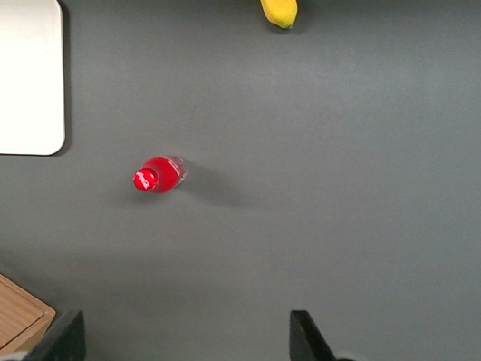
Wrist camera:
1. How far should the end effector advance along its axis to be level with the small red bottle? Tell me briefly.
The small red bottle: 31.0 cm.
2. What would it take, sideways and vertically, for the arm to point at the small red bottle? Answer in a sentence.
Move the gripper 4.9 cm to the left and 4.5 cm up.
